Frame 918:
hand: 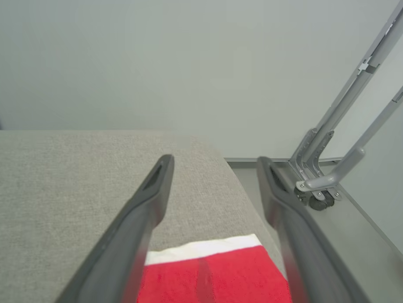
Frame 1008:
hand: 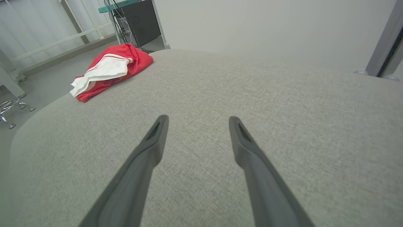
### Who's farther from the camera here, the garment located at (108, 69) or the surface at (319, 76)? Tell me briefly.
The garment located at (108, 69) is further.

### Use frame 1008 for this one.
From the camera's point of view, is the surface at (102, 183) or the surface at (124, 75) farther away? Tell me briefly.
The surface at (124, 75), I'd say.

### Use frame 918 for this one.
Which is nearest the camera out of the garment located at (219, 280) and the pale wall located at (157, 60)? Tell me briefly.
Looks like the garment.

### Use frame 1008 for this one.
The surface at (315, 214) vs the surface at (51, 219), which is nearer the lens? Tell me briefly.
Pretty sure it's the surface at (315, 214).

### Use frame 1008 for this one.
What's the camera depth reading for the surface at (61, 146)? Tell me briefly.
It's about 227 mm away.

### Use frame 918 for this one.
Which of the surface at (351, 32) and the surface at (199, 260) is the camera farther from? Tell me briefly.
the surface at (351, 32)

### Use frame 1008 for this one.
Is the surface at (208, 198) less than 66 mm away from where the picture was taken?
no

